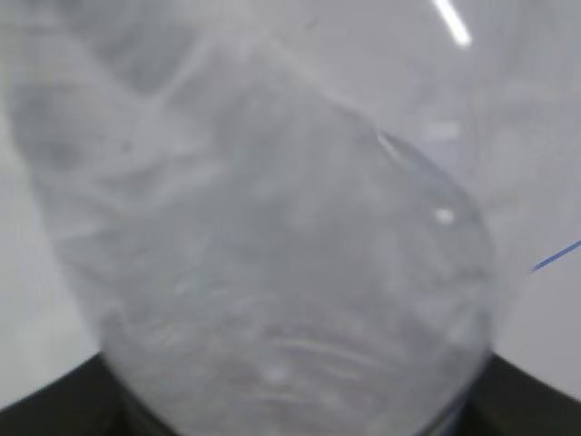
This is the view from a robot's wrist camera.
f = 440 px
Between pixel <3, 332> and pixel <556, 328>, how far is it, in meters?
0.466 meters
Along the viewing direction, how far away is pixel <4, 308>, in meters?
0.376 meters
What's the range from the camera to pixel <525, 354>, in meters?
0.389 meters
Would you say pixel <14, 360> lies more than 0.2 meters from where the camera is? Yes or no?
yes
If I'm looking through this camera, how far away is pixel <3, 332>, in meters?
0.375 meters
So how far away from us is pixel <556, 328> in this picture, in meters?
0.380 meters
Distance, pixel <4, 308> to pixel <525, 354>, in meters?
0.445 meters
